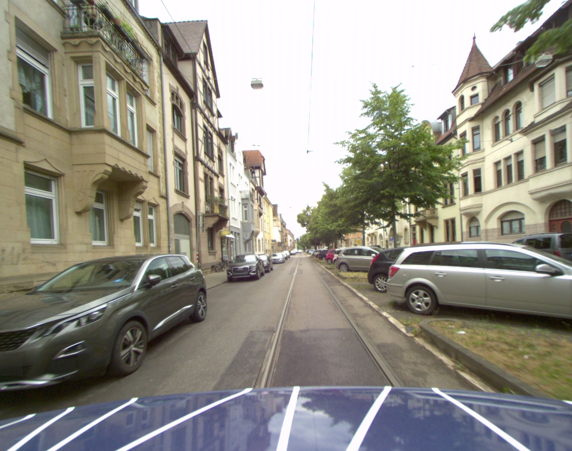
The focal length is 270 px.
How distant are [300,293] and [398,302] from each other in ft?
15.5

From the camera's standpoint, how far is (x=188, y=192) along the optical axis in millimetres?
17236

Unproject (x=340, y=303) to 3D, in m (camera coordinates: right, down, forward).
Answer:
(1.64, 2.36, 7.91)

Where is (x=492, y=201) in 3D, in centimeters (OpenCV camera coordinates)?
(1605, -181, 2055)

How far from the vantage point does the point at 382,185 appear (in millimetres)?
11661

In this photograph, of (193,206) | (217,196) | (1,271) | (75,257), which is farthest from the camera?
(217,196)

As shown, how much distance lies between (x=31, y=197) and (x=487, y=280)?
1093cm

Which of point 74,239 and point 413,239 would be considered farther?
point 413,239

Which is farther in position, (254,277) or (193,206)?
(193,206)

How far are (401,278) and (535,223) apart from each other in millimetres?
17625

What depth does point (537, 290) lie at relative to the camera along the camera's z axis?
405cm

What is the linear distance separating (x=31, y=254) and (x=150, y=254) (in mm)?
5338

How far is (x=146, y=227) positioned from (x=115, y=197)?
7.30 ft

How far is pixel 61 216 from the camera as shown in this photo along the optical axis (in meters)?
8.24

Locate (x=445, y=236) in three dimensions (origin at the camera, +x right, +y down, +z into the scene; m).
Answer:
(16.88, 1.18, 27.89)

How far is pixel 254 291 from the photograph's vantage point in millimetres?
11332

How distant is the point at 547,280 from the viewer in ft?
12.7

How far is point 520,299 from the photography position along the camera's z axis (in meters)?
4.19

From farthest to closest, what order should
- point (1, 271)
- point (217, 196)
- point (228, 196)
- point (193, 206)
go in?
point (228, 196) > point (217, 196) > point (193, 206) > point (1, 271)

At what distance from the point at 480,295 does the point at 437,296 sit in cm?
73

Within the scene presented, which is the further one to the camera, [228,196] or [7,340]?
[228,196]

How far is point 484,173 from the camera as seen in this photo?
21.8m

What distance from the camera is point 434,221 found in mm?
29207
